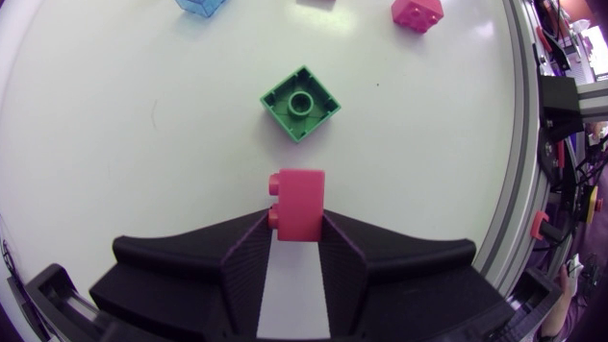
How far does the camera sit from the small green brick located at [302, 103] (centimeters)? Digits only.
11.7
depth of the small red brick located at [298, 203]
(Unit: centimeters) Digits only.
10.1
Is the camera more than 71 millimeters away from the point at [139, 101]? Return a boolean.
true
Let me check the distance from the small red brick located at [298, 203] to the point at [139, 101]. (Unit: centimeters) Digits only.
13.6
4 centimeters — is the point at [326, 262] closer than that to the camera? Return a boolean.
false
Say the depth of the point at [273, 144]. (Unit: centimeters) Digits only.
13.2
